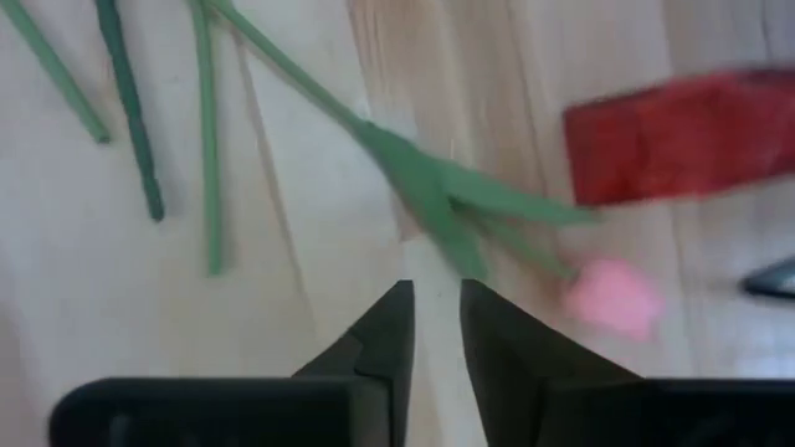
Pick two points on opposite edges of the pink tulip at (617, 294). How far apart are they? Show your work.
Actual size ≈ 3.1 cm
Edge pixels: (602, 327), (630, 266)
Apparent size = √((630 − 602)² + (327 − 266)²) = 67 px
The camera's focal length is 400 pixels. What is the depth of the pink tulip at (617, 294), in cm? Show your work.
Depth = focal length × actual size / apparent size = 400 × 3.1 / 67 = 18.5 cm
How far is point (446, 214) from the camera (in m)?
0.17
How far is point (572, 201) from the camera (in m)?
0.20
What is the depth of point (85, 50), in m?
0.14
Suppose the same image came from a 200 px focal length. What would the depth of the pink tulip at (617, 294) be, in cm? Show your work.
Depth = focal length × actual size / apparent size = 200 × 3.1 / 67 = 9.3 cm
